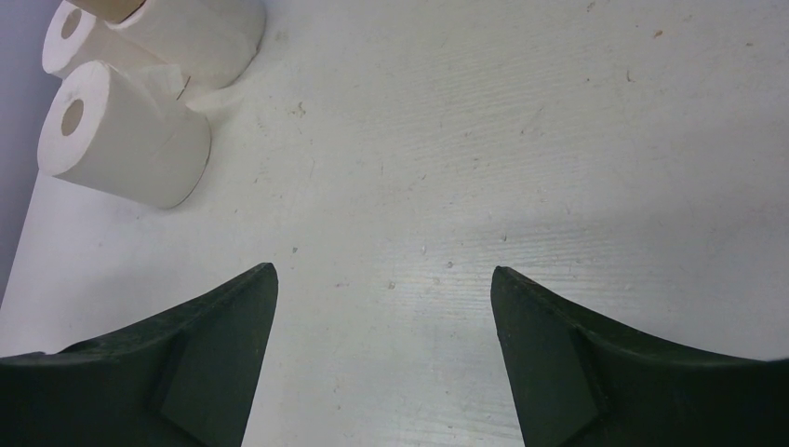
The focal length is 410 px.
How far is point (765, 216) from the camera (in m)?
0.188
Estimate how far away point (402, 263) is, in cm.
27.4
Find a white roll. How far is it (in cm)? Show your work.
Position in the image: (124, 143)
Edge pixels: (108, 192), (144, 86)
Span in pixels = sqrt((144 - 108)^2 + (192 - 86)^2) = 112 px
Physical span ≈ 10.1 cm
Distance from the camera = focal length * physical span / span in pixels = 410 * 10.1 / 112 = 37.0 cm
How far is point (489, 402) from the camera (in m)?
0.227
